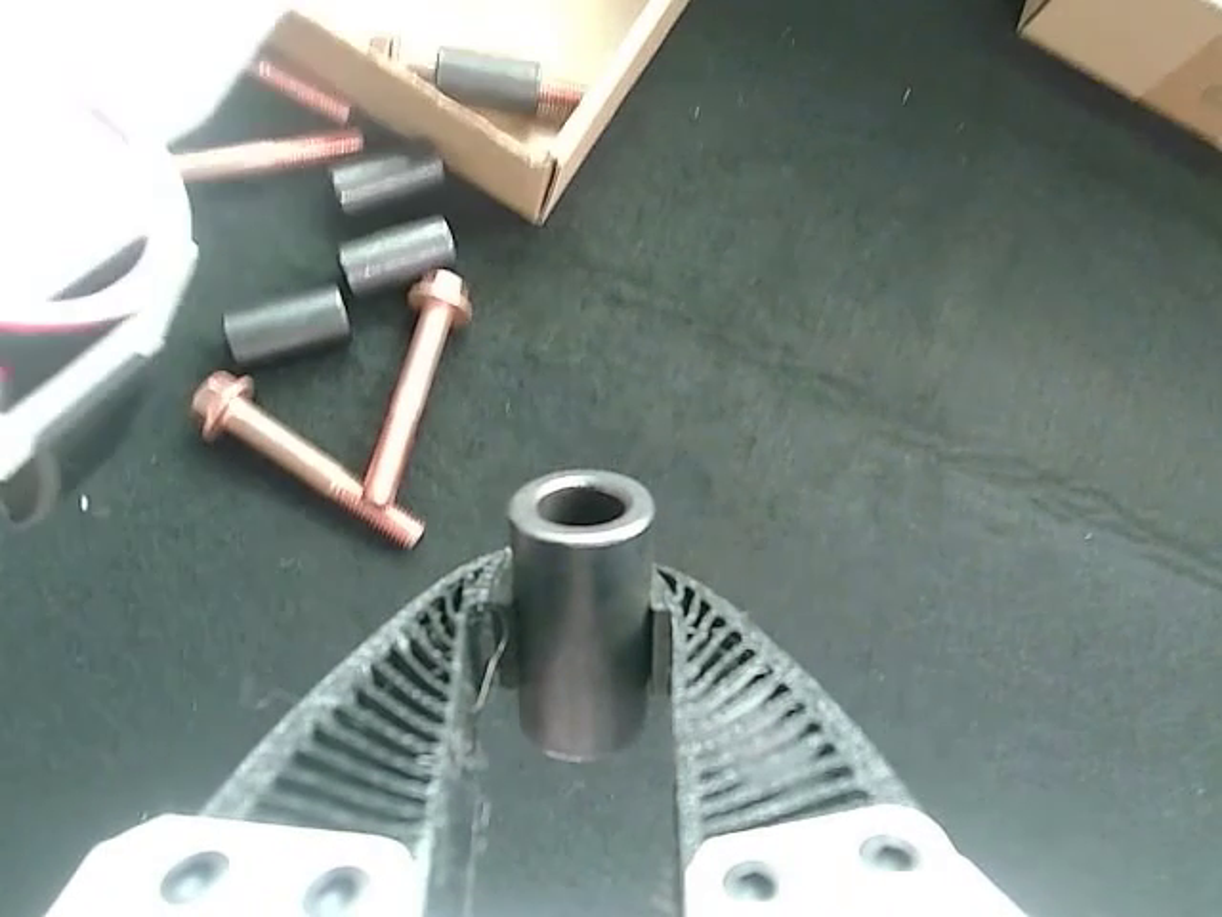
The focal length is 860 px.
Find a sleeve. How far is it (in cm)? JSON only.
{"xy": [583, 640], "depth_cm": 11.9}
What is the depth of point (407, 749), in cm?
9.3
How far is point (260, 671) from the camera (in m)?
0.265
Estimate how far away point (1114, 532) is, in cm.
34.3
